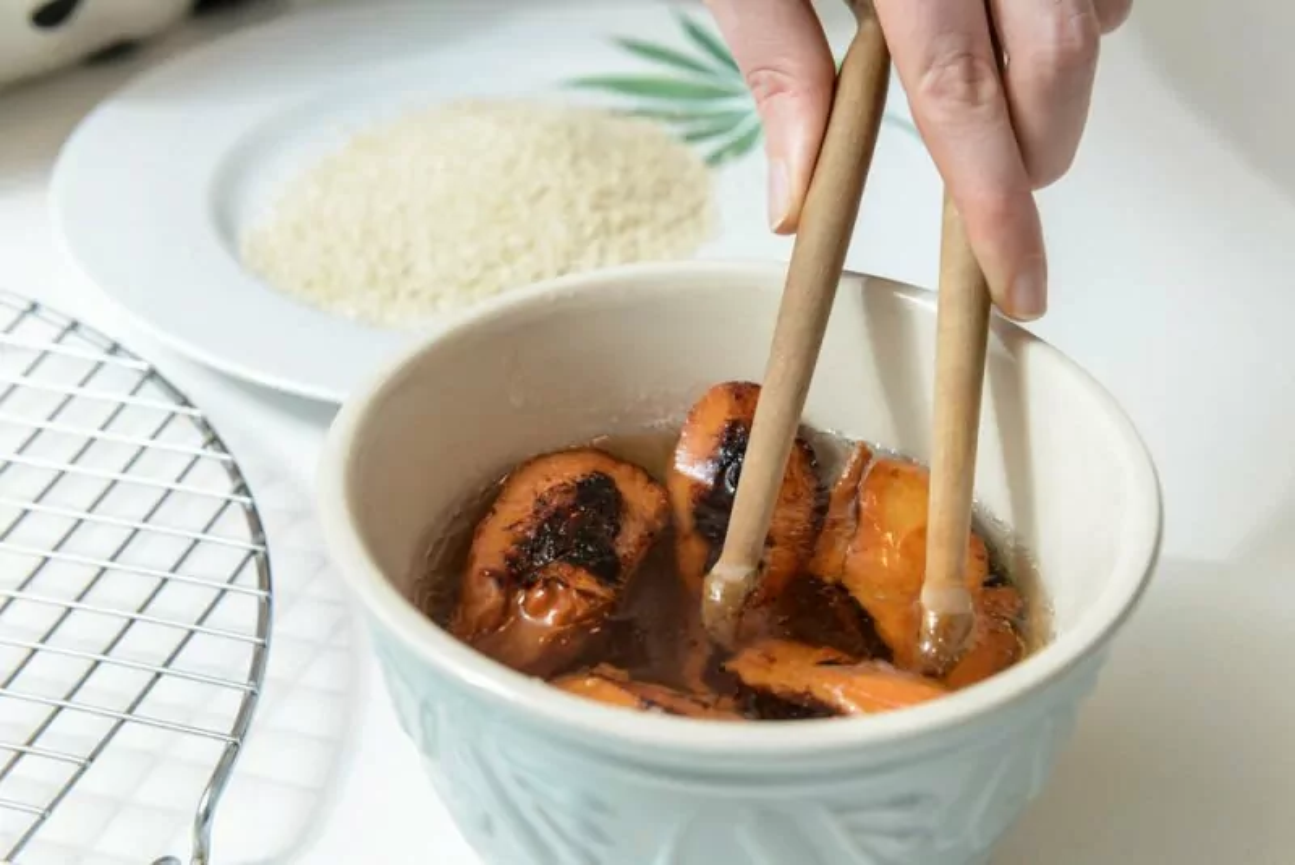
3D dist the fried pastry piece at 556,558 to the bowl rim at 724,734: 94 millimetres
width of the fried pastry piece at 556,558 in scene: 31 millimetres
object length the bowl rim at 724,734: 134 millimetres
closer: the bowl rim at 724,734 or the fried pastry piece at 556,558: the bowl rim
